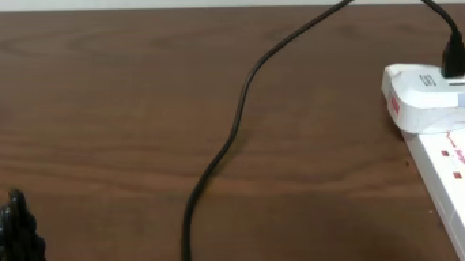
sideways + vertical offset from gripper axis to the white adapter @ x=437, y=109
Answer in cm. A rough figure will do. right: 14 centimeters, then down: 9 centimeters
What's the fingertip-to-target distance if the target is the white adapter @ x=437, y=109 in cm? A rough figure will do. 27 centimeters
